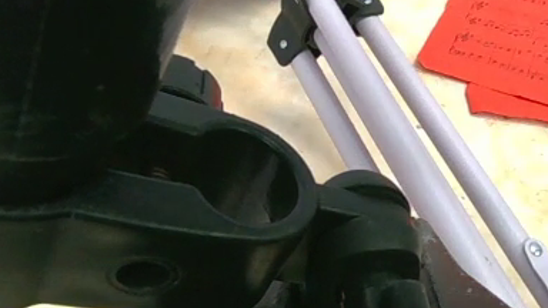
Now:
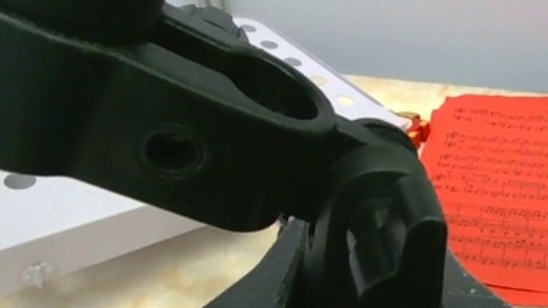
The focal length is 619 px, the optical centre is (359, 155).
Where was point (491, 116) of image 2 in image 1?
out of view
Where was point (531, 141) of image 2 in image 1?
out of view
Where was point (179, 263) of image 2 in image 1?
[192, 29]
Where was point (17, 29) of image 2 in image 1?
moved
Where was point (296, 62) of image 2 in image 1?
out of view
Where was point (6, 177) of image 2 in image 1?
out of view
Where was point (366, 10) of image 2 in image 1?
out of view
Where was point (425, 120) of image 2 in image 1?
out of view
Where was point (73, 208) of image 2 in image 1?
out of view
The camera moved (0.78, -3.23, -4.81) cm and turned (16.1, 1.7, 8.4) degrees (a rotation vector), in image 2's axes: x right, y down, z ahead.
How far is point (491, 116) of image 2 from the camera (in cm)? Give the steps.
Match in image 1: out of view, so can't triangulate
Estimated depth ≈ 64.7 cm
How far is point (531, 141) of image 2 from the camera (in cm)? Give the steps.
Match in image 1: out of view, so can't triangulate
Estimated depth ≈ 60.2 cm
